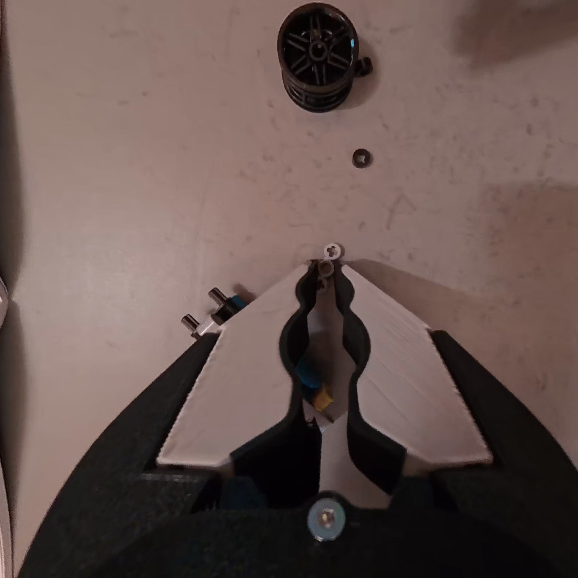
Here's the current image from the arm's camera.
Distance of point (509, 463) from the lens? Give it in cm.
5.7 centimeters
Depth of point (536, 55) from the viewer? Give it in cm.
13.8 centimeters
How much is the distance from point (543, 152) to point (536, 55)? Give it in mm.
41 millimeters
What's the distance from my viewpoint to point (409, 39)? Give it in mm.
143 millimeters
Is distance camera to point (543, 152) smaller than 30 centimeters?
Yes
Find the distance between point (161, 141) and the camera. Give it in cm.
15.7 centimeters
